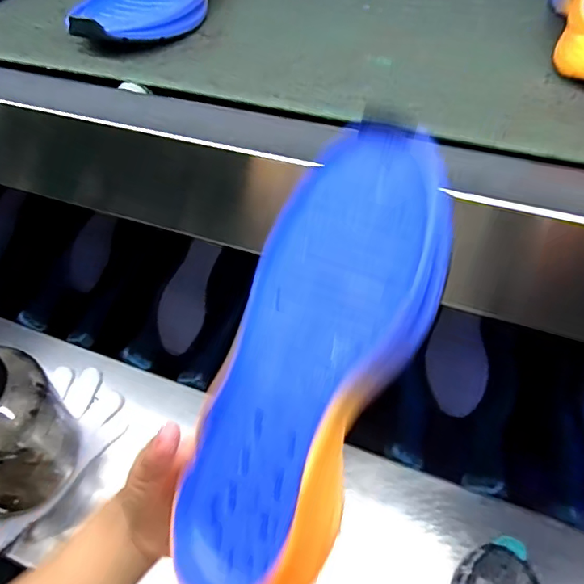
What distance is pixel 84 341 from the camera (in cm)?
76.3

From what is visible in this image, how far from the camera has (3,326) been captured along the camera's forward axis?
0.677 metres

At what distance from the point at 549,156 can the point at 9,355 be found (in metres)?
0.499

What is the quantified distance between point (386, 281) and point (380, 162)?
2.32 inches

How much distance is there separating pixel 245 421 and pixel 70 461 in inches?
15.65

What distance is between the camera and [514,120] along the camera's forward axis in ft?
1.074

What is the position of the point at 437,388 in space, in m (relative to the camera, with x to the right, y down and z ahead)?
(0.190, 0.122, 0.719)

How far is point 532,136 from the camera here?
1.043ft

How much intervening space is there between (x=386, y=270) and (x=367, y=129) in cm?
7.2

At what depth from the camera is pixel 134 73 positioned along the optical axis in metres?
0.361

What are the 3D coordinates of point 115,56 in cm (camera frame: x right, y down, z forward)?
(-14.7, -19.7, 38.5)

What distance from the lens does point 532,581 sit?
0.542 metres

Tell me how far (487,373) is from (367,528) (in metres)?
0.256

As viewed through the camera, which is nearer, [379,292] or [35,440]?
[379,292]

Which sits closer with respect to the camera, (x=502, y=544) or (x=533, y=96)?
(x=533, y=96)

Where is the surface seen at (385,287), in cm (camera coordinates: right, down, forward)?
(4.4, -0.3, 24.9)

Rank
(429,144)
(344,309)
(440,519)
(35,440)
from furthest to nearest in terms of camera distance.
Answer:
(440,519) → (35,440) → (344,309) → (429,144)

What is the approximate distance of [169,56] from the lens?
0.378m

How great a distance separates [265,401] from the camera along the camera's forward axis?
0.909 feet

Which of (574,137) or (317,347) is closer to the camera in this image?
(317,347)

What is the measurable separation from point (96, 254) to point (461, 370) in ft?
1.891

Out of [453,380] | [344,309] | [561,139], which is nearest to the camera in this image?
[344,309]

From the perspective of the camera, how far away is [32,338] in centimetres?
68.4
